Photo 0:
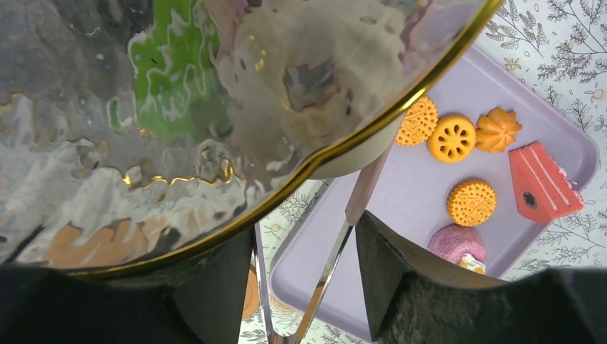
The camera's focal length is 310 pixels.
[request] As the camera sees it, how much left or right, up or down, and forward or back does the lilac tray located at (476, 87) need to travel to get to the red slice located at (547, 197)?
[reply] right: 6 cm / down: 10 cm / back: 0 cm
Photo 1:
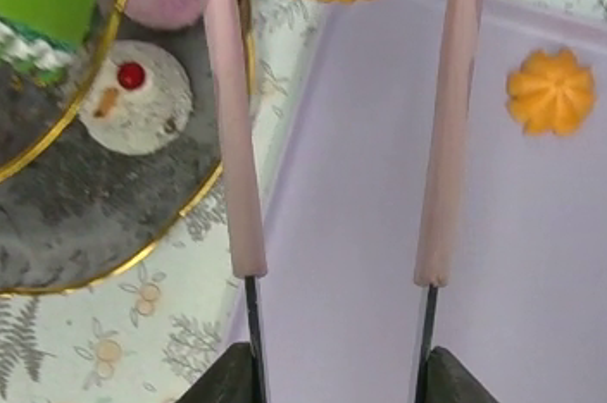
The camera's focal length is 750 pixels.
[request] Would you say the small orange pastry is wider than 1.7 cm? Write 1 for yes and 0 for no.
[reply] 1
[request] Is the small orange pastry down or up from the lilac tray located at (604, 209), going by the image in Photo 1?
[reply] up
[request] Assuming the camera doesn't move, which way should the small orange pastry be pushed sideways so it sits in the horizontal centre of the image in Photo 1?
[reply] left
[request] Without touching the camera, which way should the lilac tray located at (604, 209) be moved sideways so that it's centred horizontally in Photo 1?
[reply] left
